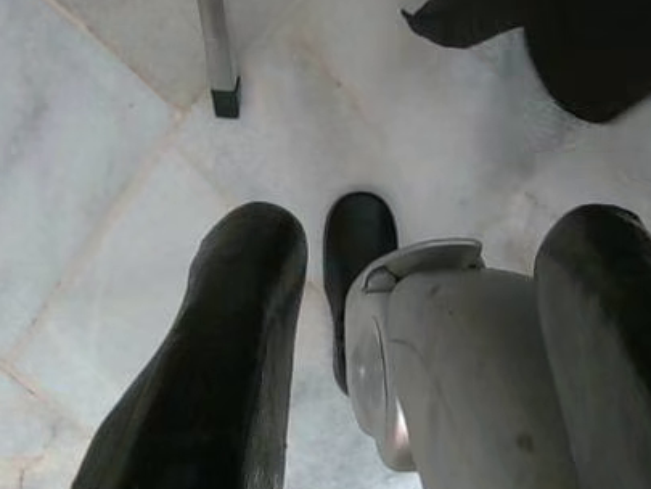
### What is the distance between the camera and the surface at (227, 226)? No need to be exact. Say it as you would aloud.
Ten centimetres.

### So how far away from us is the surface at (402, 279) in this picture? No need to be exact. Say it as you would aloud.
Thirty-one centimetres.

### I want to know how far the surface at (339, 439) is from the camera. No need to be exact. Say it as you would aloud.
Sixty-three centimetres.

